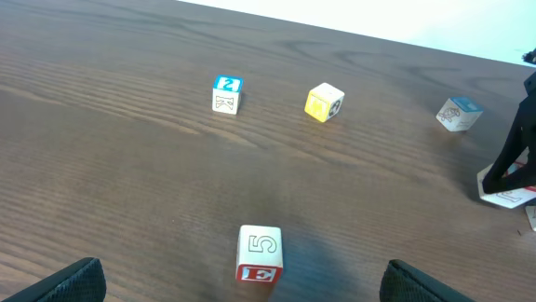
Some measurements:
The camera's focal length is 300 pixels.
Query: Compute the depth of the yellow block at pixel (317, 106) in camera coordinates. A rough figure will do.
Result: roughly 35 centimetres
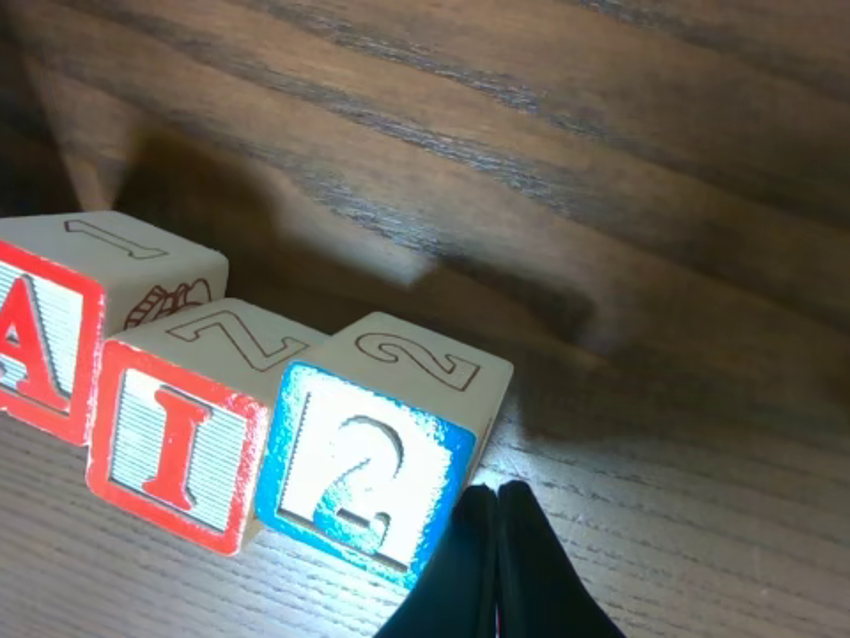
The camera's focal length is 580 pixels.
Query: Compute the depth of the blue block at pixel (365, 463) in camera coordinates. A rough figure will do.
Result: roughly 8 centimetres
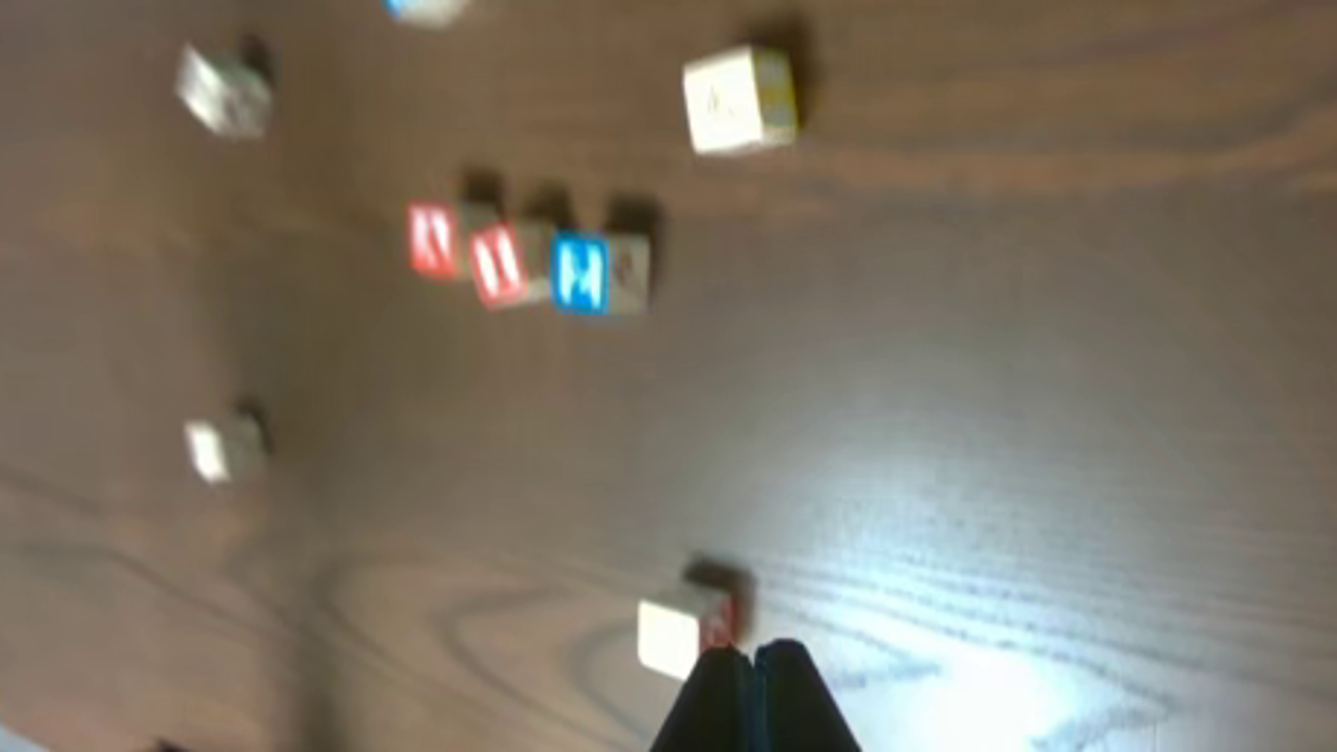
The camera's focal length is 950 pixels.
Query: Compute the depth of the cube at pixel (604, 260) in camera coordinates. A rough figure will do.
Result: roughly 39 centimetres
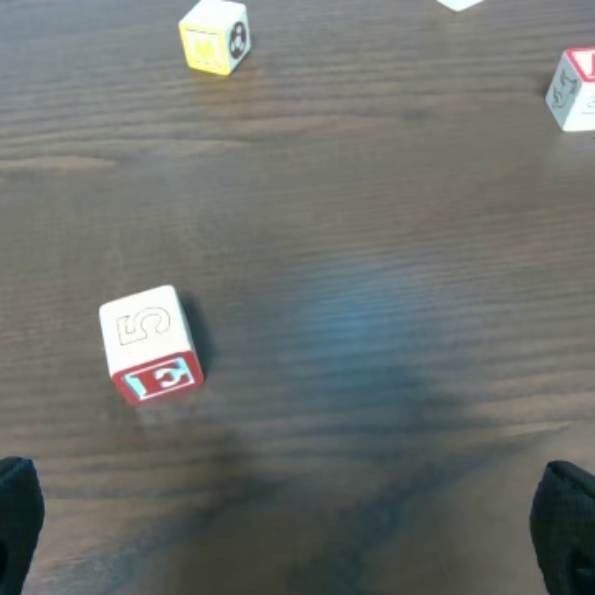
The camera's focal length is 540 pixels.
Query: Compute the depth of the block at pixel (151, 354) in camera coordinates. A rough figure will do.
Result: roughly 19 centimetres
